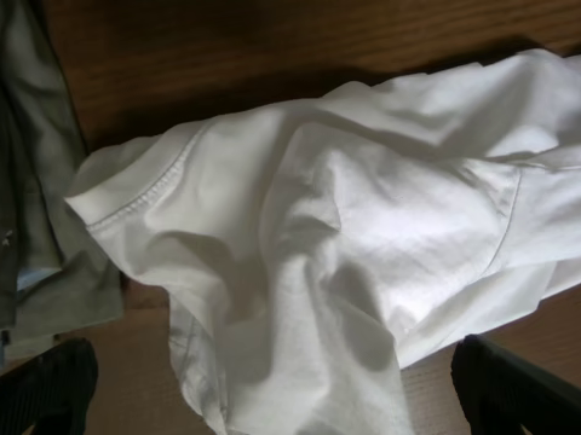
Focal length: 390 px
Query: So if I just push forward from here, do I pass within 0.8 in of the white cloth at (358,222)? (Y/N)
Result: N
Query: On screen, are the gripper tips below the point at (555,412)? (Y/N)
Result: N.
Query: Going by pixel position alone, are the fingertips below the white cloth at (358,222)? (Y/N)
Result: Y.
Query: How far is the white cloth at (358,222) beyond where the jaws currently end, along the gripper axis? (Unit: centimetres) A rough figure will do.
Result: 8 cm along the approach axis.
